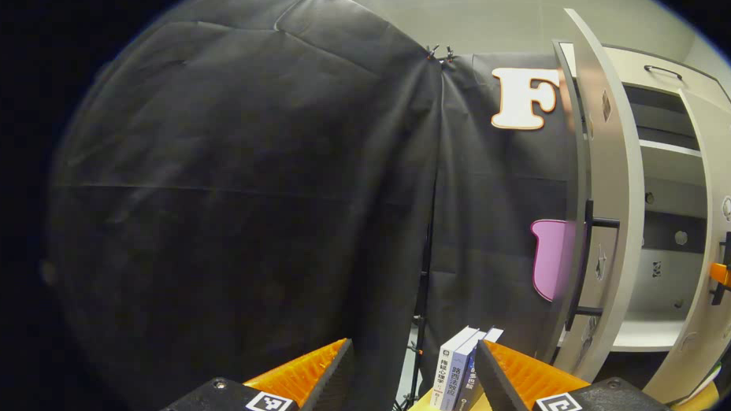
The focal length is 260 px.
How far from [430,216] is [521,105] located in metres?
0.535

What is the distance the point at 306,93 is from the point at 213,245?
351 mm

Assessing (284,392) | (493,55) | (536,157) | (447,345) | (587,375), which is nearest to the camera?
(284,392)

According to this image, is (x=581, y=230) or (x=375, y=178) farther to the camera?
(x=375, y=178)

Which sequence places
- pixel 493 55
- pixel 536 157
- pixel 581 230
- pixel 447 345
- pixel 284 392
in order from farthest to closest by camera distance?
pixel 493 55 > pixel 536 157 > pixel 447 345 > pixel 581 230 > pixel 284 392

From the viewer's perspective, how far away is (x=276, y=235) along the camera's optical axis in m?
0.440

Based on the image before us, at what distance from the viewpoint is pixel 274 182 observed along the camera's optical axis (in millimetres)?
430

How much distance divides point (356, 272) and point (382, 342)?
318 millimetres

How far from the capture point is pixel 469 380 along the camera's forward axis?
432 millimetres

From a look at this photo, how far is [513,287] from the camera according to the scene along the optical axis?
66.4 cm

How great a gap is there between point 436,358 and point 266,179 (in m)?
0.927

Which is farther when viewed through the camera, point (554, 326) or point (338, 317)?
point (338, 317)

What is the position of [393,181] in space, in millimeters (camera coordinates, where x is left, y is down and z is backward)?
(-74, -74, -674)

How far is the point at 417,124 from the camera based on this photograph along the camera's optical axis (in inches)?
29.14

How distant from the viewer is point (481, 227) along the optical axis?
74.5cm

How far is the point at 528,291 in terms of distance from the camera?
62.8 cm

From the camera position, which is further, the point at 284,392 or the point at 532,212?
the point at 532,212

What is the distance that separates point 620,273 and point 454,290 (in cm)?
70.9

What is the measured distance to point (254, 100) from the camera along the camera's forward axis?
1.227 feet

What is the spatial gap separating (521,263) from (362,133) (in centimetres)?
63.8

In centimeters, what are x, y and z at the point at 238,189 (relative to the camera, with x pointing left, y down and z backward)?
(21.2, -3.5, -38.0)

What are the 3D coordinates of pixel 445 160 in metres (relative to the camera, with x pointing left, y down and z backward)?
(-0.259, -0.177, -0.798)

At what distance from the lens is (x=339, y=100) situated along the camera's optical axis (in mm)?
509
